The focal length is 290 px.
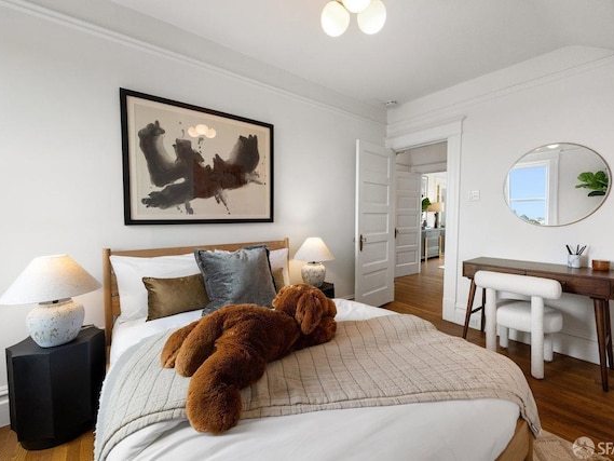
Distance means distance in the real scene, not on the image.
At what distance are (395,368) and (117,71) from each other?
251 cm

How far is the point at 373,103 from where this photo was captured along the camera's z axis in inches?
143

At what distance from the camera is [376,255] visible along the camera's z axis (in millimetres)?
3665

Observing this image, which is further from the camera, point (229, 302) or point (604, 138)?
point (604, 138)

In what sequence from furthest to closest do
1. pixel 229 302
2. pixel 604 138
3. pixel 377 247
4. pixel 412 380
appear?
pixel 377 247 > pixel 604 138 > pixel 229 302 > pixel 412 380

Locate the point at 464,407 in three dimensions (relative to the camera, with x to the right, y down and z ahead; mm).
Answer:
(528, 591, 934)

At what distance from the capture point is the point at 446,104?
10.5 ft

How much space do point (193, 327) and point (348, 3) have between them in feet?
5.69

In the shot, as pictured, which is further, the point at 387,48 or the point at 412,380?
the point at 387,48

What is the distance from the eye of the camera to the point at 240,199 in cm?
261

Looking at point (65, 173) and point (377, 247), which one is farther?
point (377, 247)

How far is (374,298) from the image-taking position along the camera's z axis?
3.65 meters

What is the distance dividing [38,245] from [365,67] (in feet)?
9.61

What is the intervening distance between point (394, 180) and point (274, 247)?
2061 mm

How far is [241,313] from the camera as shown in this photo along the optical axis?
4.01ft

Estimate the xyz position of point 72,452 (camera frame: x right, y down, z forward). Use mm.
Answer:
(-1218, 1160, 1545)

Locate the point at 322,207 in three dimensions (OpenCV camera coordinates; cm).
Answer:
(18, -26, 325)

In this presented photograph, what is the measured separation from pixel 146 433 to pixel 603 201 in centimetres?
334

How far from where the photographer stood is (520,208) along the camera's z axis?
271 cm

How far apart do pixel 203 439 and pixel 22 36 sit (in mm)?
2408

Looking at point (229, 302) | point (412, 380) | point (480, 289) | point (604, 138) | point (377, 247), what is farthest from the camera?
point (377, 247)

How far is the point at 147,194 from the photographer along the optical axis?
215cm

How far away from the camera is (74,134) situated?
6.23 ft
